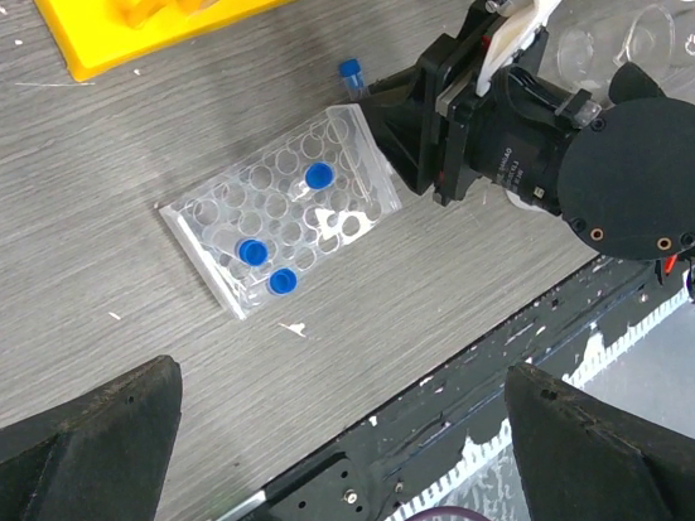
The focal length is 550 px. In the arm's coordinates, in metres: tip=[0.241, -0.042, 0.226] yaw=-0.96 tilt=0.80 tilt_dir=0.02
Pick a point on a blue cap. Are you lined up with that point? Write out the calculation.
Blue cap: pixel (281, 281)
Spot straight below the gripper: (169, 258)
Offset right in the image ≈ 0.040 m
Offset up in the image ≈ -0.005 m
Image right, in the arm's axes = (cos(yaw), sin(yaw)) = (cos(-0.96), sin(-0.96)) = (0.574, -0.819)
Image up, in the arm's axes = (-sin(yaw), cos(yaw)) = (0.819, 0.574)
Move = offset right × image right + offset up × image up = 0.040 × (0.574, -0.819) + (-0.005) × (0.819, 0.574) = (0.019, -0.036) m
Target = tip + move = (0.241, -0.042) + (0.019, -0.036) = (0.260, -0.078) m
Length of the move = √(0.019² + (-0.036)²) = 0.041 m
Lined up (within 0.02 m)? 0.041 ≥ 0.02, so no
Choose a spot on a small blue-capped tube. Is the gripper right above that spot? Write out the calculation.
Small blue-capped tube: pixel (352, 73)
Spot straight below the gripper: (169, 258)
Offset right in the image ≈ 0.122 m
Offset up in the image ≈ 0.113 m
Image right, in the arm's axes = (cos(yaw), sin(yaw)) = (cos(-0.96), sin(-0.96)) = (0.574, -0.819)
Image up, in the arm's axes = (-sin(yaw), cos(yaw)) = (0.819, 0.574)
Move = offset right × image right + offset up × image up = 0.122 × (0.574, -0.819) + 0.113 × (0.819, 0.574) = (0.163, -0.035) m
Target = tip + move = (0.241, -0.042) + (0.163, -0.035) = (0.404, -0.077) m
Length of the move = √(0.163² + (-0.035)²) = 0.167 m
Lined up (within 0.02 m)? 0.167 ≥ 0.02, so no
